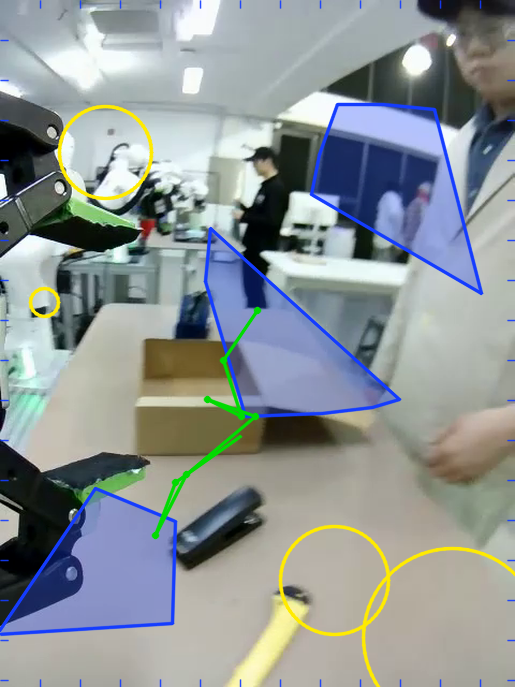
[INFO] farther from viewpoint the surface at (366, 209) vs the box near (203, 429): the surface at (366, 209)
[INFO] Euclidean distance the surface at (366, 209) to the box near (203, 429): 6.5 meters
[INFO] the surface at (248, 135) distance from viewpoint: 5.7 meters
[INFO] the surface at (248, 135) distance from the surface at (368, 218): 2.5 meters
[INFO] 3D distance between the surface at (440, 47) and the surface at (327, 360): 7.8 meters
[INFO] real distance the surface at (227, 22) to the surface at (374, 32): 1.1 meters
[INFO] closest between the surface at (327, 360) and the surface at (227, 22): the surface at (327, 360)
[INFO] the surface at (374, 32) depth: 2.1 meters
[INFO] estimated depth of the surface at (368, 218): 6.2 meters
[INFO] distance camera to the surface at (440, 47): 5.1 meters
